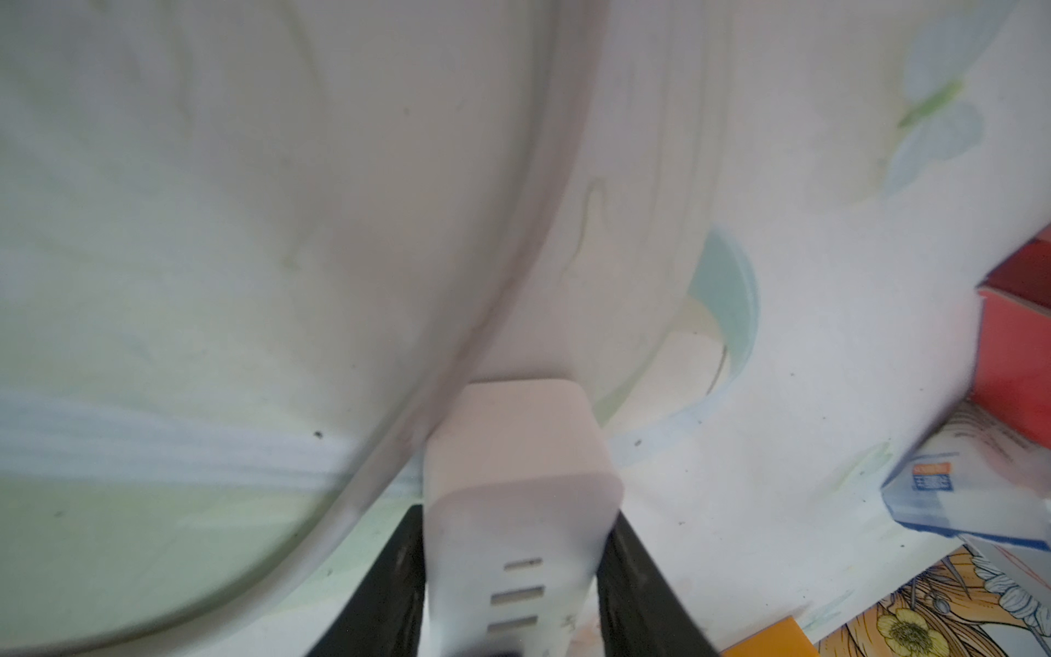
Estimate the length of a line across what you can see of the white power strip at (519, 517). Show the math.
Actual size: about 4.0 cm
Edges: (424, 517), (616, 517)
Apparent size = 616 - 424 = 192 px
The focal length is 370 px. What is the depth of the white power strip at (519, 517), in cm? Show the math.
Depth = focal length * actual size / apparent size = 370 * 4.0 / 192 = 7.7 cm
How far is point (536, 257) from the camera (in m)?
0.075
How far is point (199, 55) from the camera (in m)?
0.046
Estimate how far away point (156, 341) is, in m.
0.061
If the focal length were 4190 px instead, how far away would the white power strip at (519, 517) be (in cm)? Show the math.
Depth = focal length * actual size / apparent size = 4190 * 4.0 / 192 = 87.3 cm
